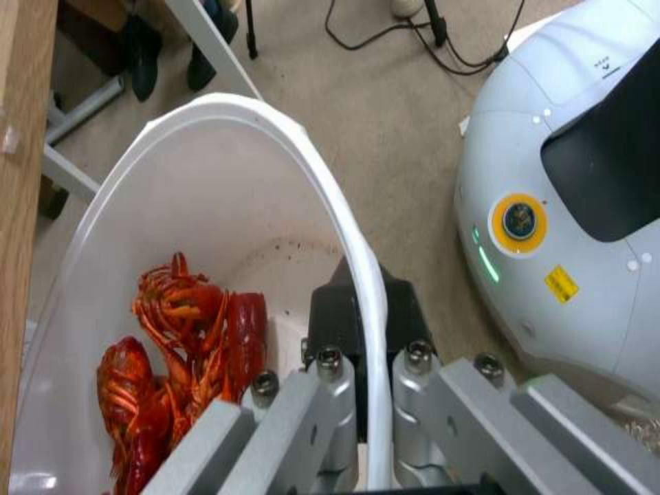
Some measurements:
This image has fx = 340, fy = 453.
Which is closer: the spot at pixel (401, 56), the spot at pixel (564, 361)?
The spot at pixel (564, 361) is the nearer one.

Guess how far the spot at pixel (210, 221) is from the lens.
That's 246mm.

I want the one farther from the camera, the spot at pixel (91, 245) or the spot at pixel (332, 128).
The more distant is the spot at pixel (332, 128).

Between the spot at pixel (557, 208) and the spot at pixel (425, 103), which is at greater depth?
The spot at pixel (425, 103) is further.

